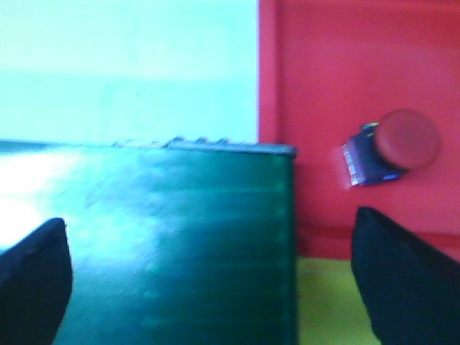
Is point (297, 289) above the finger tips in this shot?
no
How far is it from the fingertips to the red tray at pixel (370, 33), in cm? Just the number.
30.0
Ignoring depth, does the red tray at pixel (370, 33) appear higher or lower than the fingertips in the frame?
higher
